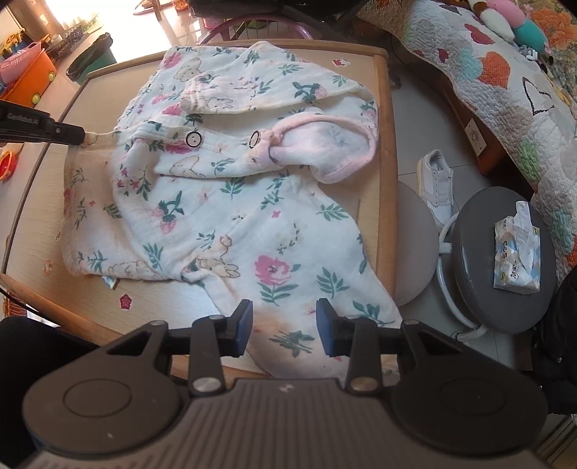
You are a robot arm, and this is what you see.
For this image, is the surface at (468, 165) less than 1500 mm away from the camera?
Yep.
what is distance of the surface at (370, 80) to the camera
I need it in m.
0.248 m.
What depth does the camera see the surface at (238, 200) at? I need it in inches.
7.7 in.
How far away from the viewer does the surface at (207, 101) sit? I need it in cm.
20.8 cm.
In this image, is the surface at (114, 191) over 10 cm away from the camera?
Yep.
